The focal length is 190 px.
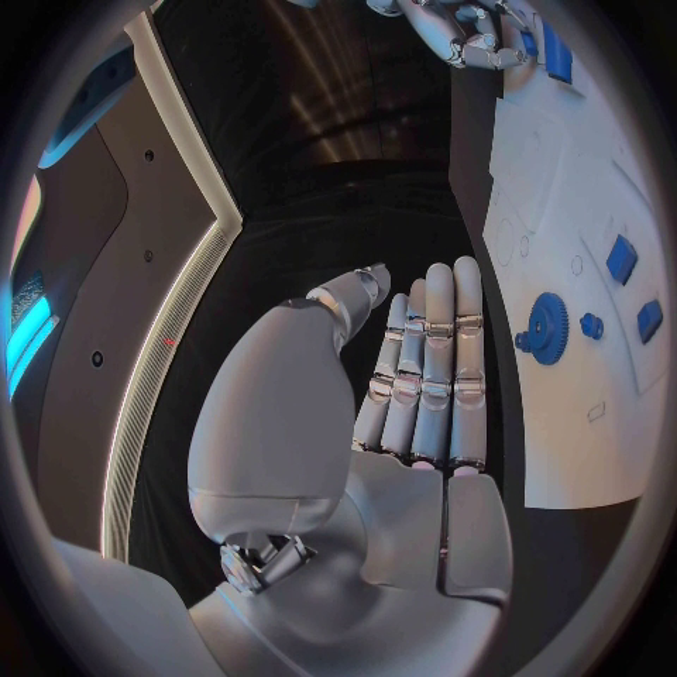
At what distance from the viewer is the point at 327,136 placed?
1.028 m

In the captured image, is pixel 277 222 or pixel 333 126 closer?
pixel 333 126

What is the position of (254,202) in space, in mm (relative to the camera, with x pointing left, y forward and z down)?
(819, 1541, -1047)

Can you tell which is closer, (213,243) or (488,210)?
(488,210)

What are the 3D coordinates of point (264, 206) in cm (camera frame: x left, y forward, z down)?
(71.7, 155.9, -100.5)

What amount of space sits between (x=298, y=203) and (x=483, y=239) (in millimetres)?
1414

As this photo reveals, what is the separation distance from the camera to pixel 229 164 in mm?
1295

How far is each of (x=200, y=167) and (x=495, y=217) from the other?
81.20 inches

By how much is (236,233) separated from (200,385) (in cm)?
117.8

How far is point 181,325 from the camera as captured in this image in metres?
1.056

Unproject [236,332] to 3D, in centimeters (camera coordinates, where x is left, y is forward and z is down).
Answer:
(57.9, 97.1, -3.3)

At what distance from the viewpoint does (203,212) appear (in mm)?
1229

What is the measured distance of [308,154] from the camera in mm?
1152

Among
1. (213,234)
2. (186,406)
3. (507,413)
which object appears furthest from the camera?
(213,234)

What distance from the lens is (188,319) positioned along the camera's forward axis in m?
1.102

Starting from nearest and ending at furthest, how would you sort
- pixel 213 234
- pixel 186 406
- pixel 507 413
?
pixel 507 413 < pixel 186 406 < pixel 213 234

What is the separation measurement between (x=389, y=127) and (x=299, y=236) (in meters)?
0.825

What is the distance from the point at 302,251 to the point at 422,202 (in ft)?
2.574

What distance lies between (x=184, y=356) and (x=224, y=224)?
0.983 meters

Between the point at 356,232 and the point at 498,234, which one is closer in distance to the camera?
the point at 498,234

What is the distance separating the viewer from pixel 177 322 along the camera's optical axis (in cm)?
103.2

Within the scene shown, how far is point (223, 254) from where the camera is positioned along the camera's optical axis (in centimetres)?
136.5

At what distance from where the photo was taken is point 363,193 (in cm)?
118.0
